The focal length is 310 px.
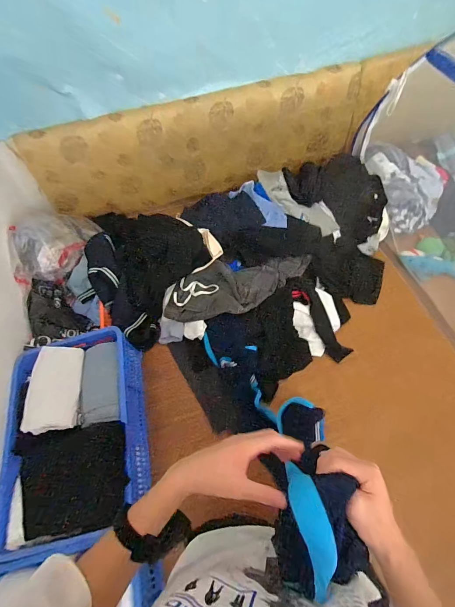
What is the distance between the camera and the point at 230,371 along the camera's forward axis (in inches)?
44.30

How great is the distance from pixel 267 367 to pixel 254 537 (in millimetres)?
700

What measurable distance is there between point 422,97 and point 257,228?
5.227 ft

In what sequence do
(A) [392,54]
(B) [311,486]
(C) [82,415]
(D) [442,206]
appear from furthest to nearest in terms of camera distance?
(D) [442,206], (A) [392,54], (C) [82,415], (B) [311,486]

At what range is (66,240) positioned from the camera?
131.7cm

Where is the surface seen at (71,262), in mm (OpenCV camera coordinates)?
(-686, -180, 1348)

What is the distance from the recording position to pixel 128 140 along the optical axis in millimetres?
1312

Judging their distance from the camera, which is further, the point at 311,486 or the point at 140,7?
the point at 140,7

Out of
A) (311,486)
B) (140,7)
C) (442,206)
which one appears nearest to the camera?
(311,486)

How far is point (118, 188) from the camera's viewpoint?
56.35 inches

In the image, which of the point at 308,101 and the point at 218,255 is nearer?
the point at 218,255

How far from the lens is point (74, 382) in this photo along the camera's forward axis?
41.00 inches

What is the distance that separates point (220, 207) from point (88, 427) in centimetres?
102.8

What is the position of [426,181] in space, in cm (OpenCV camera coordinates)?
(92.5, -56.9, 142.2)

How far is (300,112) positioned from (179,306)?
1.051 meters

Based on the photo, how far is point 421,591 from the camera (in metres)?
0.342

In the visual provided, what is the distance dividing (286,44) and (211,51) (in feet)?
1.077

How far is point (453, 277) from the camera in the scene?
4.483 feet

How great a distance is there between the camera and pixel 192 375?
46.52 inches

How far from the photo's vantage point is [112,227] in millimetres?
1346

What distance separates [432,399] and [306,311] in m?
0.575

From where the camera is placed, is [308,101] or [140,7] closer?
[140,7]

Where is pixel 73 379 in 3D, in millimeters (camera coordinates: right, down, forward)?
(-526, 261, 1045)
